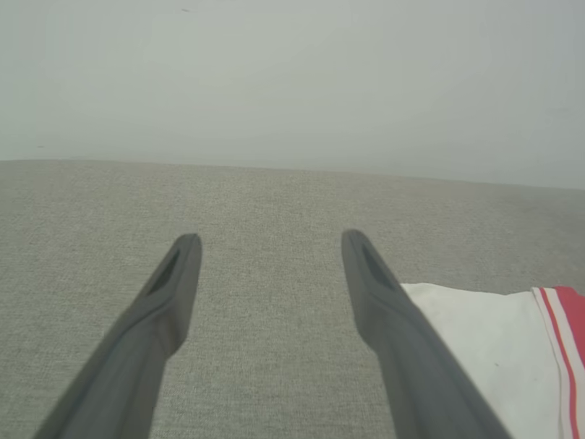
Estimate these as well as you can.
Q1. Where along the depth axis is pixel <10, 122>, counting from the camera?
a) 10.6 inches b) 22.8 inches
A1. b

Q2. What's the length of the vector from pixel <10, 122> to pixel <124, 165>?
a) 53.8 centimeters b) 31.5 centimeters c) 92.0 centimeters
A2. b

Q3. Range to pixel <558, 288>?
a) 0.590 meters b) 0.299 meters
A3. b

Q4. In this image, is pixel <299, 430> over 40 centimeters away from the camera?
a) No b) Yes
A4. a

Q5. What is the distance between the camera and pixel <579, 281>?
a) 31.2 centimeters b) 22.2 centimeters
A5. a

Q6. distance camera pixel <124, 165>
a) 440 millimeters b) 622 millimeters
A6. a

